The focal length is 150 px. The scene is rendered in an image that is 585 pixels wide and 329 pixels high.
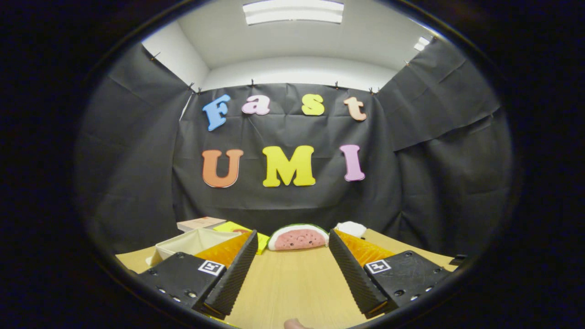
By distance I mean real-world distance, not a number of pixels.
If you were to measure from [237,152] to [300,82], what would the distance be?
1031mm

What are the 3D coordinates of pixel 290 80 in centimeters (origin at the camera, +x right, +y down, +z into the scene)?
(-6.6, -103.5, 128.3)

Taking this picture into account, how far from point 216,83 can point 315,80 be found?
118.6cm

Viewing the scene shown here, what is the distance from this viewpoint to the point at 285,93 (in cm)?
116.2

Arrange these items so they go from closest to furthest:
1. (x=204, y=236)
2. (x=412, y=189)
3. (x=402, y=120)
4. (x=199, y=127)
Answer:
(x=204, y=236) < (x=412, y=189) < (x=402, y=120) < (x=199, y=127)

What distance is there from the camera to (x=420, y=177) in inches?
29.35

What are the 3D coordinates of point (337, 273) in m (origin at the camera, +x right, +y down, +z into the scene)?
(0.134, 0.401, 0.345)

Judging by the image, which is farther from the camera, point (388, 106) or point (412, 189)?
point (388, 106)

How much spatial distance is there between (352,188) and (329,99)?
91.0cm

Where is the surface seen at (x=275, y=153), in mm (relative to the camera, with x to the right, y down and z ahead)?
(-151, -112, 1032)

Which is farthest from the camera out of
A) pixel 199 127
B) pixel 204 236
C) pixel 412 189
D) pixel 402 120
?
pixel 199 127

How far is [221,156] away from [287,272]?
0.962 meters

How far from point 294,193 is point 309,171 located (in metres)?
0.206

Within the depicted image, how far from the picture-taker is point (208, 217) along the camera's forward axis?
0.790 m

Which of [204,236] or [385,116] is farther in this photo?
[385,116]

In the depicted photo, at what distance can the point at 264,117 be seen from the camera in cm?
109.3

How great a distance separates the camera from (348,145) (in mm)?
1073

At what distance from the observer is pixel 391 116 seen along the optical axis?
1041 millimetres

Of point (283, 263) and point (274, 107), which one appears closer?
point (283, 263)

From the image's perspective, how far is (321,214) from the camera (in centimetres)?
94.7

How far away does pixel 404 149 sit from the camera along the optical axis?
917 mm

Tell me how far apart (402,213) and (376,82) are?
1.703 metres

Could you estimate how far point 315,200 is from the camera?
96.3 centimetres
